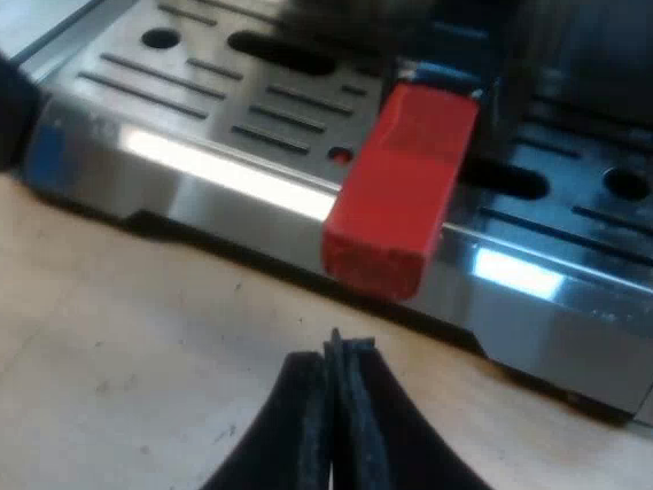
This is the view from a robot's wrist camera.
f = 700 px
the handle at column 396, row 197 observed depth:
0.137 m
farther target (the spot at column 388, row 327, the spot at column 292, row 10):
the spot at column 292, row 10
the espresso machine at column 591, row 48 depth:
0.313 m
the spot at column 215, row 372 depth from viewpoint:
0.282 m
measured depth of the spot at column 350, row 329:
0.297 m
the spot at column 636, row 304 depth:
0.242 m
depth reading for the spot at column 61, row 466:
0.255 m
